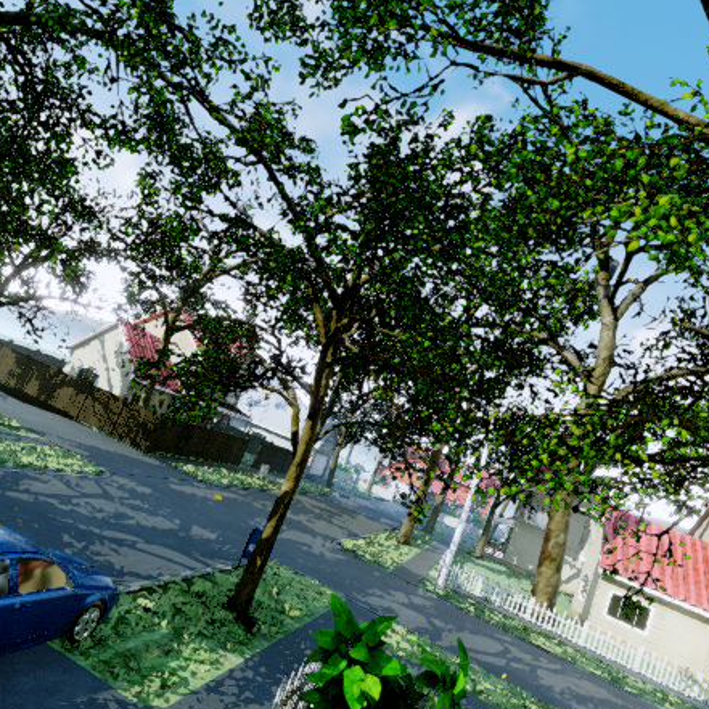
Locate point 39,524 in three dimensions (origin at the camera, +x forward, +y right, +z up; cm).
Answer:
(1125, -737, -398)

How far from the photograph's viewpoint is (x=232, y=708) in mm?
7393

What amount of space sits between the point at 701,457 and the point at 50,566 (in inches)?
379

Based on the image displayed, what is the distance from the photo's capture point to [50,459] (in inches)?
672

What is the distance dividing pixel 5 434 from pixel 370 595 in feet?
47.8

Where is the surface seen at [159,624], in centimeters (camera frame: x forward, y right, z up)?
(905, -360, -496)

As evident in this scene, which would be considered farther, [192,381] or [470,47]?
[192,381]

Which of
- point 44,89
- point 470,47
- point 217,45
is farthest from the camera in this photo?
point 44,89

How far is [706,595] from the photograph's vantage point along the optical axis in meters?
27.0

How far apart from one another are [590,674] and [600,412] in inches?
659

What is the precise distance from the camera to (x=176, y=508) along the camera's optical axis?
18.0 metres

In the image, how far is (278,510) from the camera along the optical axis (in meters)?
11.4

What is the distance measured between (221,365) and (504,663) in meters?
13.0

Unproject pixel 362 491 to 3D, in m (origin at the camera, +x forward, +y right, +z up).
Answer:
(66.81, 0.66, -17.80)

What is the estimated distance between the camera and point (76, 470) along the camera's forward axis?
17497 mm

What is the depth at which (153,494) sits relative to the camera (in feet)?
61.5

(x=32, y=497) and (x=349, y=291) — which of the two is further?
(x=32, y=497)

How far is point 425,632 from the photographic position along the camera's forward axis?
16.0m

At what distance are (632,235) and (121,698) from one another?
27.2 ft

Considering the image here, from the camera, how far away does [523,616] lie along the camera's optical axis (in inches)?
966

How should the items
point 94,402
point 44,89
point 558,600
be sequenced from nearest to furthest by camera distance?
point 44,89, point 94,402, point 558,600

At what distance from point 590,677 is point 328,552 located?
10358 millimetres

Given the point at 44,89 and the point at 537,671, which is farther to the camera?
the point at 537,671
